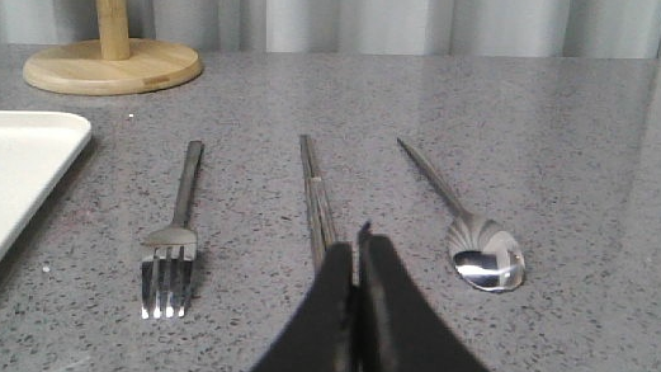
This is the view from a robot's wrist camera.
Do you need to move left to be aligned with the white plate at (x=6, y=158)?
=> yes
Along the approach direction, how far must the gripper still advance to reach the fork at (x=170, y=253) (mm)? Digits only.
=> 148
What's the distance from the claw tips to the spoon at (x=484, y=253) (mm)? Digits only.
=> 205
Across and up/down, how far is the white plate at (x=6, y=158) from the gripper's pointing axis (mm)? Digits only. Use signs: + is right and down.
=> (-219, 93)
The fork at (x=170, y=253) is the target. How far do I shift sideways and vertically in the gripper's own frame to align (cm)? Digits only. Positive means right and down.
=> (-8.6, 8.9)
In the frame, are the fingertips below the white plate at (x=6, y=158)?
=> yes
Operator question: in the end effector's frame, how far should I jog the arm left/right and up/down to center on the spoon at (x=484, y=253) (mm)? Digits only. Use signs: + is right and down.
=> (62, 101)
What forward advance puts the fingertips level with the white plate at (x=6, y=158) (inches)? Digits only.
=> 10.2
